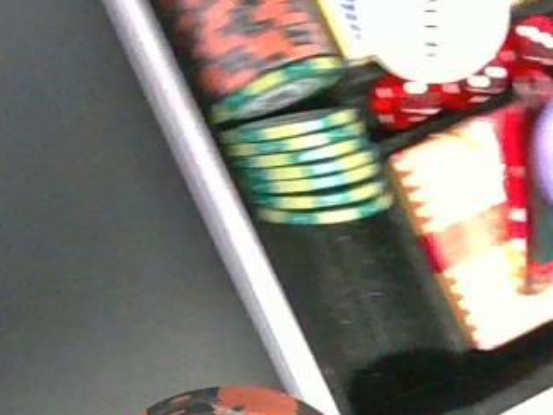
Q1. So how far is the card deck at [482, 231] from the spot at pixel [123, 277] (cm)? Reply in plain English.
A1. Going straight from the card deck at [482, 231] to the spot at pixel [123, 277] covers 11.2 centimeters.

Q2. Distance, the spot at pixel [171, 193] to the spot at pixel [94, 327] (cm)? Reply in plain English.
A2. Going straight from the spot at pixel [171, 193] to the spot at pixel [94, 327] covers 5.0 centimeters.

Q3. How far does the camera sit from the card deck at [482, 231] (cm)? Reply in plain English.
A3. The card deck at [482, 231] appears at a camera distance of 20.9 centimeters.

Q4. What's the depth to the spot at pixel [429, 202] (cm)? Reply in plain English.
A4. From where the picture was taken, the spot at pixel [429, 202] is about 20.9 centimeters away.

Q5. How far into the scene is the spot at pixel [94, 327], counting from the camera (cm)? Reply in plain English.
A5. The z-distance from the camera to the spot at pixel [94, 327] is 20.5 centimeters.

